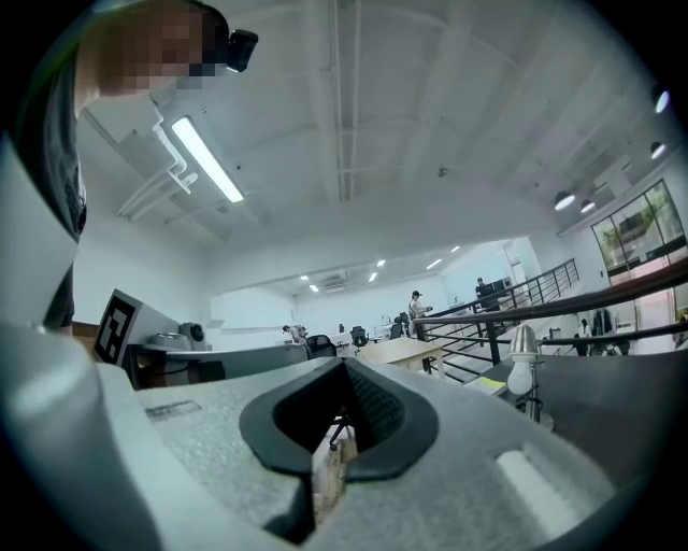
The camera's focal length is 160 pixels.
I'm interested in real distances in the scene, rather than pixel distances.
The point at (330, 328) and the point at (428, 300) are 3.29 metres apart.
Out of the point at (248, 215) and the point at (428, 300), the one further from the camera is the point at (428, 300).
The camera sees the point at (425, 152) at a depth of 2.19 metres.
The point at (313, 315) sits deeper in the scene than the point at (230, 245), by 2.40 metres.
